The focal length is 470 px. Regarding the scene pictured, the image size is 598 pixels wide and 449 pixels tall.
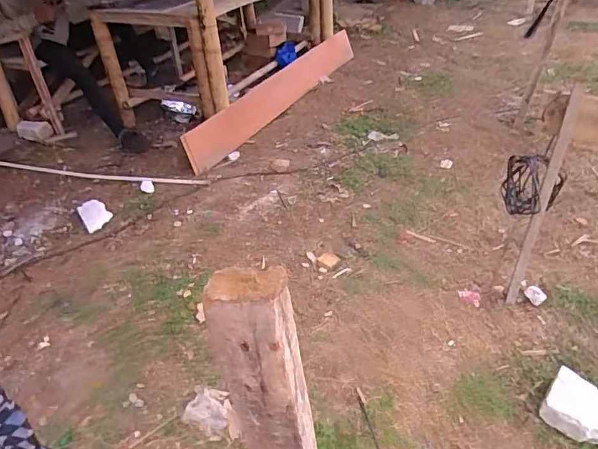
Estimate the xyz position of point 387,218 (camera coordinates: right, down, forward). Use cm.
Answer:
(44.4, -2.7, 239.9)

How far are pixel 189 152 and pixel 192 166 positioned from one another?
0.299 feet

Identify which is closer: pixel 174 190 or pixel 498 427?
pixel 498 427

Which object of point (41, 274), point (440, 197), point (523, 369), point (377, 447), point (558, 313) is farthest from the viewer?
point (440, 197)

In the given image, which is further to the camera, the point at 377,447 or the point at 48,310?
the point at 48,310

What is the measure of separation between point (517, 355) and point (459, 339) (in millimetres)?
206

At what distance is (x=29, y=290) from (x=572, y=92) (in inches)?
87.70

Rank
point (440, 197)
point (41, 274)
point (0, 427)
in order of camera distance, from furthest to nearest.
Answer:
1. point (440, 197)
2. point (41, 274)
3. point (0, 427)

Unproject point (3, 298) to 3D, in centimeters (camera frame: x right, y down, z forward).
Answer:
(-131.0, 32.6, 204.2)

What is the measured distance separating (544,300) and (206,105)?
6.692 feet

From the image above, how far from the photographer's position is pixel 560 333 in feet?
5.93

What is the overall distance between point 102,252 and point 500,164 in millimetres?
2139

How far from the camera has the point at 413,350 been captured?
1.77 metres

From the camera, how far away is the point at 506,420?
153.5 centimetres

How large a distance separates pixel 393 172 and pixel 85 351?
1.85 metres

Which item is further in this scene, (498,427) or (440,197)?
(440,197)

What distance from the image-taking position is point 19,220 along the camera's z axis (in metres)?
2.45

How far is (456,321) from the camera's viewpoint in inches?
73.54

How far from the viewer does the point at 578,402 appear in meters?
1.46

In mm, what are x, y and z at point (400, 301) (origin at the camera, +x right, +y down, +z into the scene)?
(416, 318, 1956)

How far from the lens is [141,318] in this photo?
6.256ft

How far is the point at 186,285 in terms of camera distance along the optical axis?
204.9 centimetres

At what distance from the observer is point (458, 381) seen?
1.66 meters
